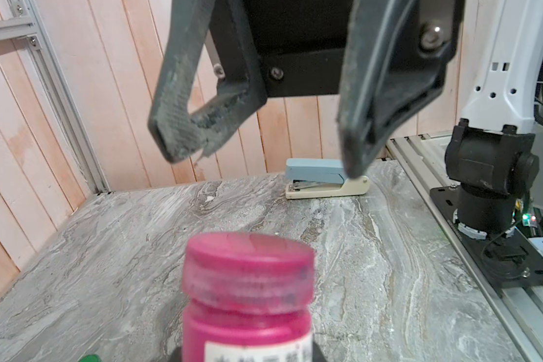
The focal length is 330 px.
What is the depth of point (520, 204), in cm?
41.7
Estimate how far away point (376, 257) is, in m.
0.452
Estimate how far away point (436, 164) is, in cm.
60.4
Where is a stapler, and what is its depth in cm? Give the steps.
Pixel: (316, 178)
Edges: (327, 159), (327, 196)
Apparent size = 196 - 159 = 37 px
Actual size ≈ 6.5 cm
Distance = focal length · actual size / apparent size = 330 · 6.5 / 37 = 58.0 cm
